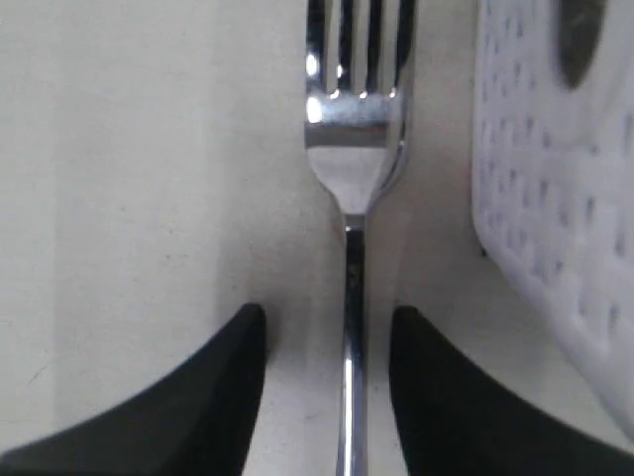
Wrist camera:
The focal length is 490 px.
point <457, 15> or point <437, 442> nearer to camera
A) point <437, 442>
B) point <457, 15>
A

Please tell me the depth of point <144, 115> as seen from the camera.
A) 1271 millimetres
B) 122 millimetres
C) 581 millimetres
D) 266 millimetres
B

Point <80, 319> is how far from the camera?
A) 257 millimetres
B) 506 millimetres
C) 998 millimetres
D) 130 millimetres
D

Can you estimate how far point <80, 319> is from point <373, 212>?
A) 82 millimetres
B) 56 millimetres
A

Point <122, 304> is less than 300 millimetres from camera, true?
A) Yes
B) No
A

